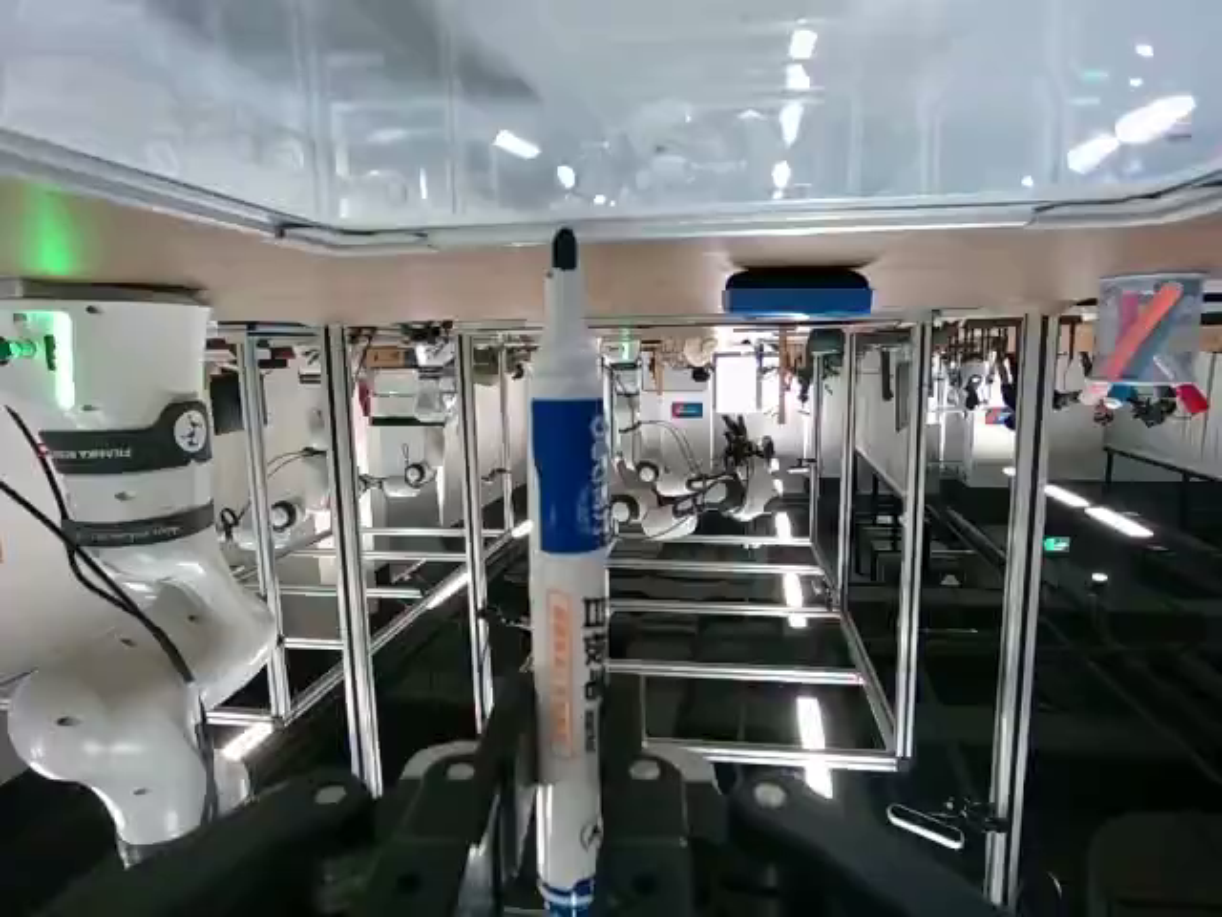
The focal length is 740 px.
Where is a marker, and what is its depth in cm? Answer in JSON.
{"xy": [566, 383], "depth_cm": 12.8}
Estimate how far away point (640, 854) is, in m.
0.083
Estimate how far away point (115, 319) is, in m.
0.578
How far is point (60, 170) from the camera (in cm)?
16.1
